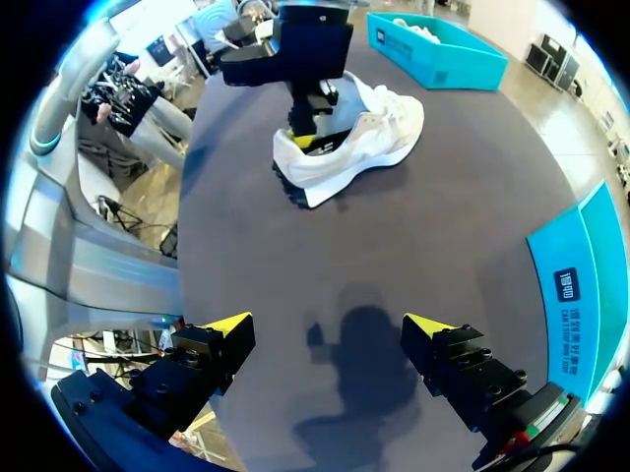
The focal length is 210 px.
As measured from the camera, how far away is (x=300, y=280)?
292mm

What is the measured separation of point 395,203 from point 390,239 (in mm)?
59

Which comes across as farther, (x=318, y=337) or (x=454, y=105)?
(x=454, y=105)

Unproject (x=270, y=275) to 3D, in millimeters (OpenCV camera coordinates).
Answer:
(-89, 51, 301)

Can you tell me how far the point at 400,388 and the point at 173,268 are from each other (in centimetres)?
77.5

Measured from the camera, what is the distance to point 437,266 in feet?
0.876

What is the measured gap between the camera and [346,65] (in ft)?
1.435

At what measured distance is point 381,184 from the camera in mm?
314

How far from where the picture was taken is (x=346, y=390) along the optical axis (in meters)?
0.238

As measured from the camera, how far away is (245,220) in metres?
0.334

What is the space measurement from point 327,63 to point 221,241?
1.033 ft

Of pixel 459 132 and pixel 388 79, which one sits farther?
pixel 388 79

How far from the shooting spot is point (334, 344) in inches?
10.24

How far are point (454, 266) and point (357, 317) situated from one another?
15.8 centimetres

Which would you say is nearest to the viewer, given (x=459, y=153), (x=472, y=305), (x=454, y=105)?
(x=472, y=305)

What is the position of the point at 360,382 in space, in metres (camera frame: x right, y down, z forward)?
(0.044, 0.196, 0.239)

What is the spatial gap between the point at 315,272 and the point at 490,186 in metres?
0.347

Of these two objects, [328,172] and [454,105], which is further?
[454,105]

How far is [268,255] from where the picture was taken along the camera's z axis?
0.310 m

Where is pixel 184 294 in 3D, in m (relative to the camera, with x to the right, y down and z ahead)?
(-0.275, 0.101, 0.316)

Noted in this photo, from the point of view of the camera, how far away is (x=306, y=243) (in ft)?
1.005

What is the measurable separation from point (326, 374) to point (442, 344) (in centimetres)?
23.3

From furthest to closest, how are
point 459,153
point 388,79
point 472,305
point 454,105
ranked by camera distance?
point 388,79
point 454,105
point 459,153
point 472,305
